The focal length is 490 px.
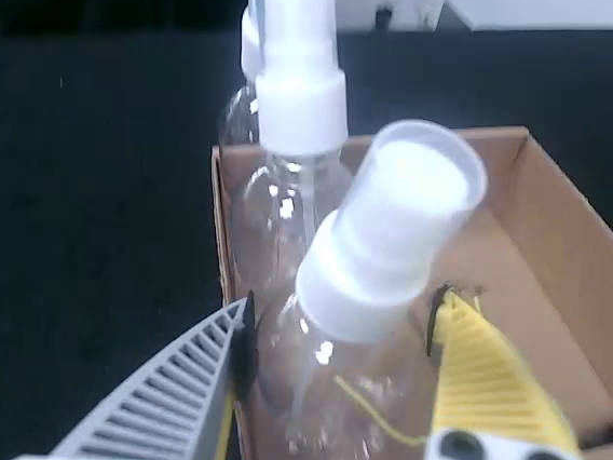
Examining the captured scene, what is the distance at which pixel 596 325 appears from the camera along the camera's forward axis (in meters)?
0.210

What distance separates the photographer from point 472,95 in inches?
14.23

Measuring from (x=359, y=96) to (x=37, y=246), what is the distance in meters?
0.226

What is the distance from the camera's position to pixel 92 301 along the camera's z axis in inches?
8.67

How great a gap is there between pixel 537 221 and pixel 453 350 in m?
0.160

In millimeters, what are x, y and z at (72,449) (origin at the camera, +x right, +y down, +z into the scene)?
(-36, 34, 76)

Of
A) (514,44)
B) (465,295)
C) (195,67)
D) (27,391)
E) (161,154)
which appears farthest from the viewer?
(514,44)

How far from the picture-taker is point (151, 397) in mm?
90

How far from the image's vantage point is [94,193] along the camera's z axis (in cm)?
26.3

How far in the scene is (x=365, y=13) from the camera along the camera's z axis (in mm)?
1626

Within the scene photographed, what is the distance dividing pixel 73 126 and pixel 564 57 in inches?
15.09

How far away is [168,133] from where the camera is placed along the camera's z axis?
0.993ft

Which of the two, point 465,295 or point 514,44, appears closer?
point 465,295

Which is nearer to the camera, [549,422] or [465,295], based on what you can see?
[549,422]

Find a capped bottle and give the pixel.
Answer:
(330, 401)

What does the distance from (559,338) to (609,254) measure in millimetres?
48

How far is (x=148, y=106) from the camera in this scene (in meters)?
0.319

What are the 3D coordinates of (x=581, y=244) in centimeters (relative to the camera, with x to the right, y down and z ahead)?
(11.9, 0.6, 21.4)
